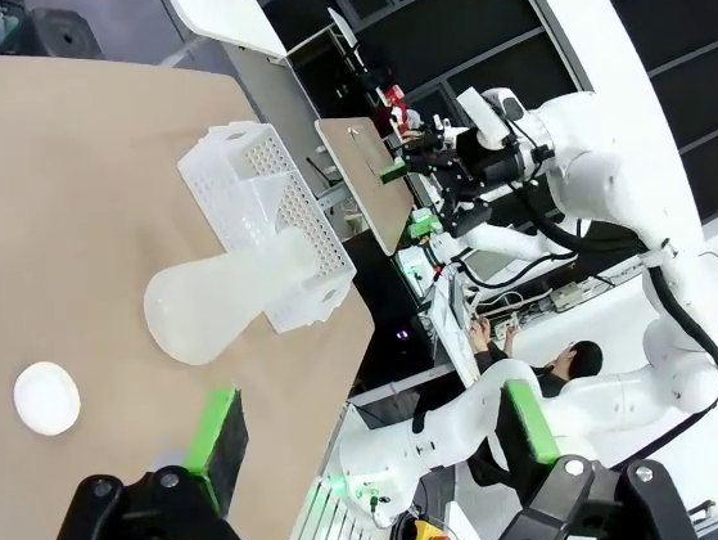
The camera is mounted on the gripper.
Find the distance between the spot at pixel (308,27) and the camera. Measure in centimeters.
420.0cm
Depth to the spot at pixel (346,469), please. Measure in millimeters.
821mm
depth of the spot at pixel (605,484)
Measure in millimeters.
91mm
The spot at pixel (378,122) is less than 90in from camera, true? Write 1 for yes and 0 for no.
0
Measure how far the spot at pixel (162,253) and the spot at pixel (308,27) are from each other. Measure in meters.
4.435m
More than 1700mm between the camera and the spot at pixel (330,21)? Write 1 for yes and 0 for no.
1
